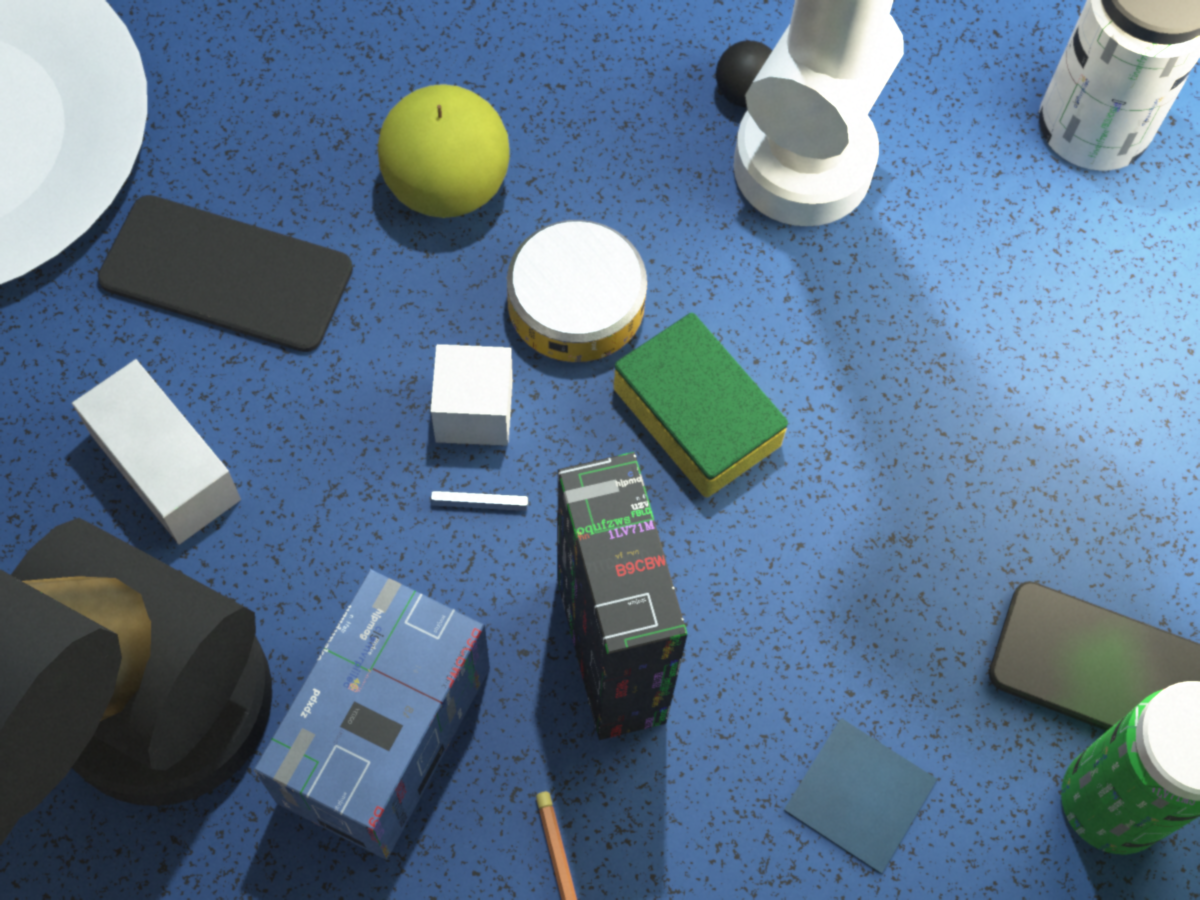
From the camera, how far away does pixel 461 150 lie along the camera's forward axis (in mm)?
1025

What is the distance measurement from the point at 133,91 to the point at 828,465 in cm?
50.3

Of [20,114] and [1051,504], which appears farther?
[20,114]

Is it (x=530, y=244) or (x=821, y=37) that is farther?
(x=530, y=244)

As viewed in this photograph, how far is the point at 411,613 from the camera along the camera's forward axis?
894mm

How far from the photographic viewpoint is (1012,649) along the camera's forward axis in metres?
0.971

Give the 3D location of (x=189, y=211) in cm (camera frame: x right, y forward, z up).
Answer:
(-25.8, 107.4, 15.0)

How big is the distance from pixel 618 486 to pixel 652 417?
0.176 meters

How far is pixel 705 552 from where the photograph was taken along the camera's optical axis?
3.277 feet

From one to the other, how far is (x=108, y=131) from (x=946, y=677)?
0.621 m

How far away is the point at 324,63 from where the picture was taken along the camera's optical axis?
113.2cm

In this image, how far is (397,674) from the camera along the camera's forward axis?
880 mm

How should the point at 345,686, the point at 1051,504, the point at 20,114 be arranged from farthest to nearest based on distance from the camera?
the point at 20,114 > the point at 1051,504 > the point at 345,686

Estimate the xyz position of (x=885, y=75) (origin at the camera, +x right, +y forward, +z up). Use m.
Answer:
(0.169, 1.007, 0.221)

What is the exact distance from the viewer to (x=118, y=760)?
905 mm

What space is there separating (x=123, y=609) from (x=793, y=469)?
41.1 centimetres

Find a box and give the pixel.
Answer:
(376,714)

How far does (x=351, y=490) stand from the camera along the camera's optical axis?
100.9cm
